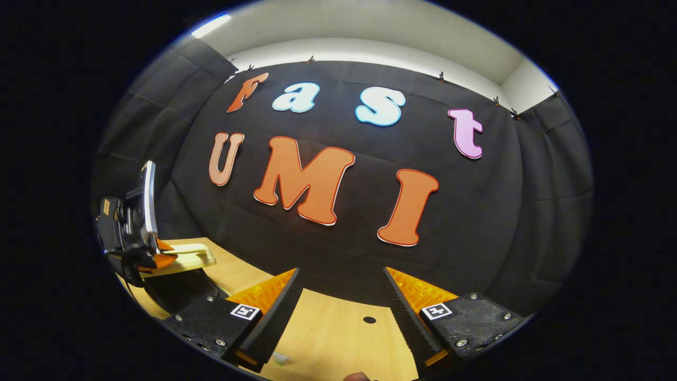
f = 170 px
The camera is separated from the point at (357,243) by 56.7 cm.
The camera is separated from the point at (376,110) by 58.0 cm.
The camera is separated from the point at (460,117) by 52.7 cm.
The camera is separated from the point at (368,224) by 56.4 cm.
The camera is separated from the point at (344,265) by 57.6 cm.
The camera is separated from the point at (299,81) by 65.6 cm.
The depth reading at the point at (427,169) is 54.6 cm.
